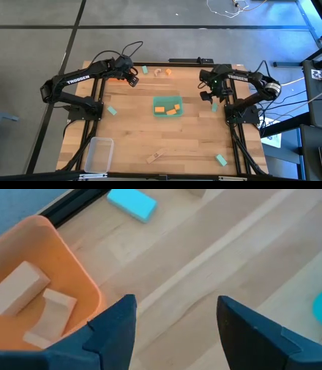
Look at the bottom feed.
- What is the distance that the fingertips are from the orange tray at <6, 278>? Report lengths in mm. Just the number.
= 243
